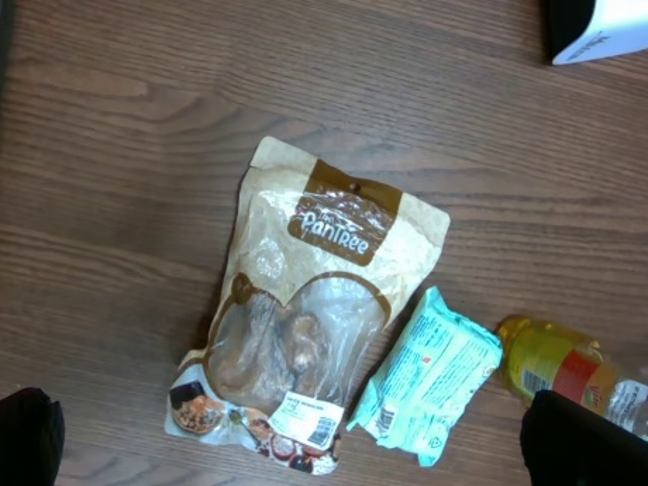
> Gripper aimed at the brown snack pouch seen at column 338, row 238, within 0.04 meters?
No
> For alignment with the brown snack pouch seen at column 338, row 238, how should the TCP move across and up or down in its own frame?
Right by 0.046 meters, down by 0.065 meters
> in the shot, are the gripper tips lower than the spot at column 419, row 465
No
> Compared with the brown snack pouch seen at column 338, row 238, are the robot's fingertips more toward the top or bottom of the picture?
Bottom
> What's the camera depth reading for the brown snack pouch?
0.336 meters
